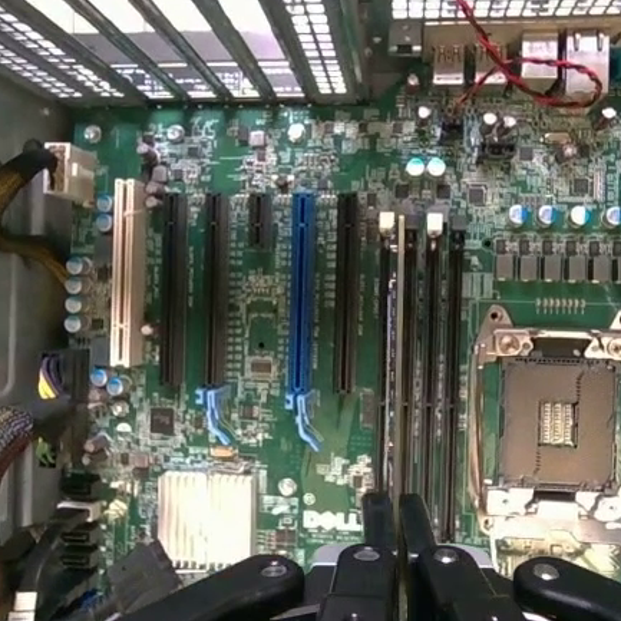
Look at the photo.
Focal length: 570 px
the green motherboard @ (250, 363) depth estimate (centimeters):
26.7
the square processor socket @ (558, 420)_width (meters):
0.049
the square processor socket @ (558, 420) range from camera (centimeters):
25.1
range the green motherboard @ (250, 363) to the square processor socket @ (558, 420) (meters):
0.143
